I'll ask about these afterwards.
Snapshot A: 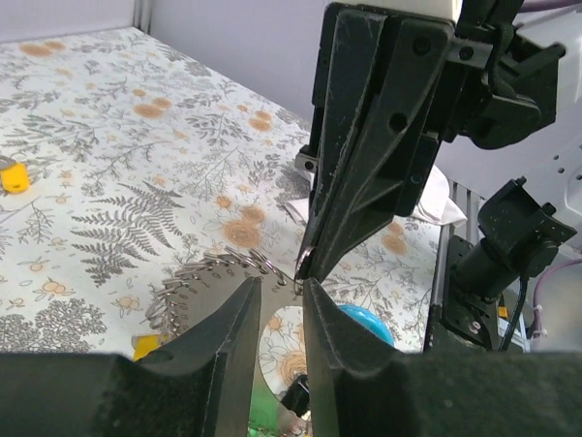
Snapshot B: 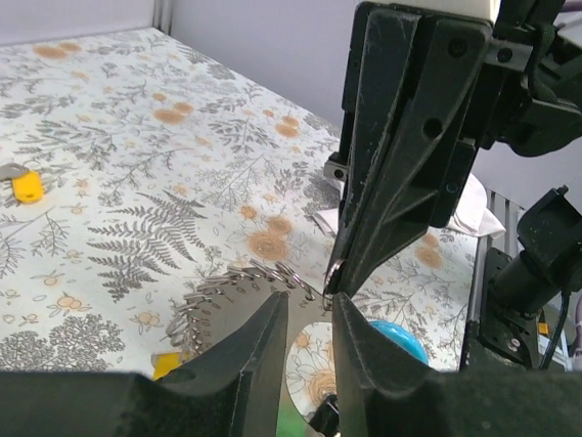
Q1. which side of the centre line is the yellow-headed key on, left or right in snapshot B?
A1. left

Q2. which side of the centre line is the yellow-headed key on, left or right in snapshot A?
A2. left

